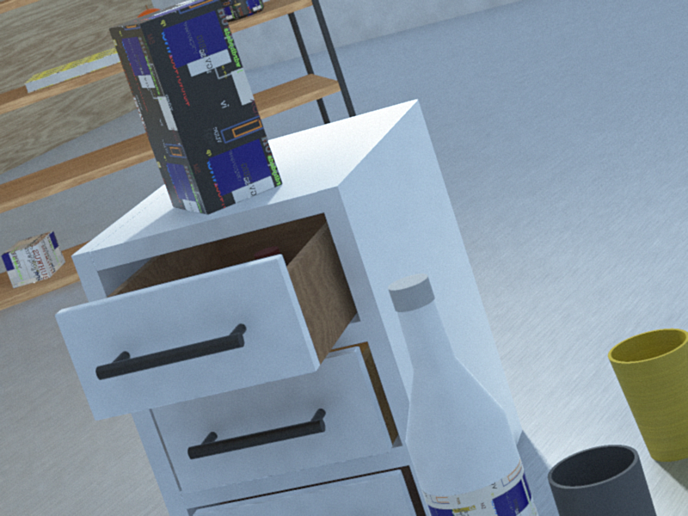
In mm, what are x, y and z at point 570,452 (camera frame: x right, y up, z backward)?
(218, -187, -1518)

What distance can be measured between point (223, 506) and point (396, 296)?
339 mm

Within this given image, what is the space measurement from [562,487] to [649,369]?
25.6 centimetres

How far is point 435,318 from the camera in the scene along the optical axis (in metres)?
1.122

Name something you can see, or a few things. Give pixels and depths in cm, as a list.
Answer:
- box (196, 106): 129.5 cm
- cup (656, 389): 139.9 cm

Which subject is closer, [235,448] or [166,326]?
[166,326]

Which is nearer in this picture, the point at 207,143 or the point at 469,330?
the point at 207,143

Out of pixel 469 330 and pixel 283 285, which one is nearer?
pixel 283 285

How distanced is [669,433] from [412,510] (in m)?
0.259

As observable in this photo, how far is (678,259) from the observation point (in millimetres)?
1985

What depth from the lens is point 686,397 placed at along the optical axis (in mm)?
1407

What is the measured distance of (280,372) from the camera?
1.194 metres

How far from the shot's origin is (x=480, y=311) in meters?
1.566

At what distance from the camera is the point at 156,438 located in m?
1.363

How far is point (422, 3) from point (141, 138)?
220.8 cm

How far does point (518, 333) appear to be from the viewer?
191.1cm

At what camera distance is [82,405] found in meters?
2.221

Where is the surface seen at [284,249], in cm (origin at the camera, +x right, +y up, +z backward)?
(-5.7, 0.8, -150.4)
